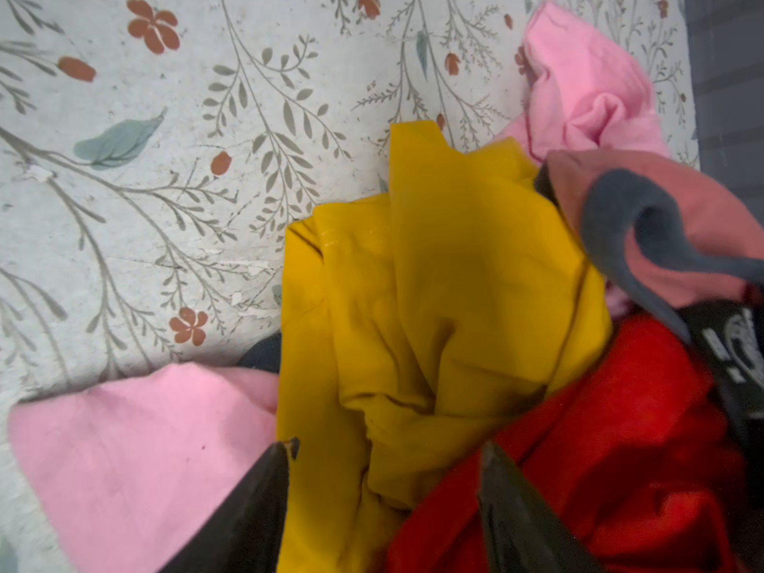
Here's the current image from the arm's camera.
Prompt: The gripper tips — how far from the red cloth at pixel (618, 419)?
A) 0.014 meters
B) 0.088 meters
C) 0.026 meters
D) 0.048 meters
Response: B

